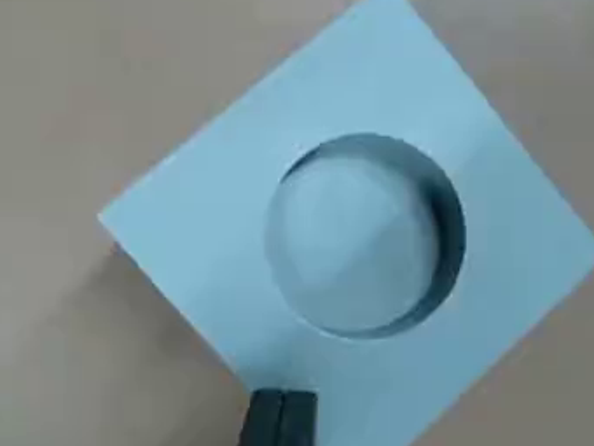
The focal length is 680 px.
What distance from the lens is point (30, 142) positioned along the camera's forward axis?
0.233 metres

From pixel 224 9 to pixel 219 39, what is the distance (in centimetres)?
1.1

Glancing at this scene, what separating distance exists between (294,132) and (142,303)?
107 millimetres

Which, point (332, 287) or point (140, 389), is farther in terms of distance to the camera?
point (140, 389)

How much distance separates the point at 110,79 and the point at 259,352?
0.123 m

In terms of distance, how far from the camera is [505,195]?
0.165m

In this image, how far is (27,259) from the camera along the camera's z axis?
23.4 centimetres

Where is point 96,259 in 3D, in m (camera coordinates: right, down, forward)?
(-0.069, 0.012, 0.236)

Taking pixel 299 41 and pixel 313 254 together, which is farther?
pixel 299 41

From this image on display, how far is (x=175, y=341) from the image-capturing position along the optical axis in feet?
0.786

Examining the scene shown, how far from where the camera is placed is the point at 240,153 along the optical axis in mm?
158

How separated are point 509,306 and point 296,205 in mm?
58

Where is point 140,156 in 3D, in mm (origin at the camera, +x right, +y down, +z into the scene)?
(-54, -23, 237)

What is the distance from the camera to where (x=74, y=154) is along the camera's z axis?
235 millimetres

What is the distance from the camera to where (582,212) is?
9.95 inches

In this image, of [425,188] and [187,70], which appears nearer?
[425,188]

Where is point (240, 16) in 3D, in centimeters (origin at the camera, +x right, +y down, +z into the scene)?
(-2.0, -7.3, 23.9)

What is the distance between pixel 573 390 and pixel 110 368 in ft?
0.560

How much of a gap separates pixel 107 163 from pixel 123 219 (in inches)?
3.51

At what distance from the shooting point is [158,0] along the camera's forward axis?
0.236 metres

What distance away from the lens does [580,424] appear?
25.5 cm
